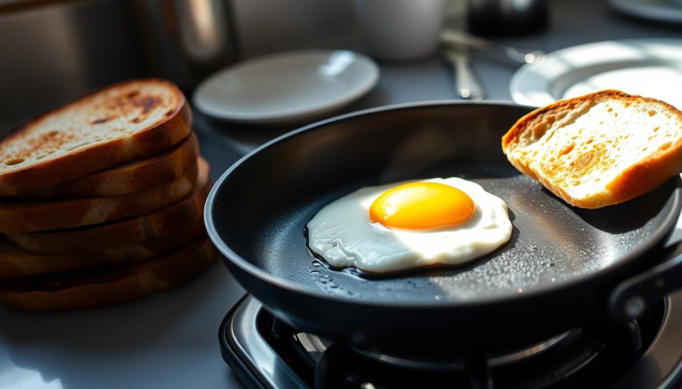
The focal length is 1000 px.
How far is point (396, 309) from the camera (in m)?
0.395
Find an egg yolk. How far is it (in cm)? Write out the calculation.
Location: (421, 206)
Endpoints: (369, 207), (473, 203)
Apparent span = sqrt((473 - 369)^2 + (207 - 203)^2) = 104 px
True span ≈ 5.2 cm
Depth = focal length * true span / apparent span = 1000 * 5.2 / 104 = 50.0 cm
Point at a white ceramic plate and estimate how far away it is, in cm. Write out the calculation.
Location: (286, 87)
Endpoints: (194, 101), (377, 72)
Apparent span = sqrt((377 - 194)^2 + (101 - 72)^2) = 185 px
True span ≈ 13.5 cm
Depth = focal length * true span / apparent span = 1000 * 13.5 / 185 = 73.0 cm
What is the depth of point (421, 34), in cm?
78.5
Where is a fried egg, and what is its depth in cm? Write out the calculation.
Location: (409, 226)
Endpoints: (309, 234), (507, 216)
Apparent span = sqrt((507 - 309)^2 + (234 - 216)^2) = 199 px
True span ≈ 9.9 cm
Depth = focal length * true span / apparent span = 1000 * 9.9 / 199 = 49.7 cm
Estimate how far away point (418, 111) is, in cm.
55.6
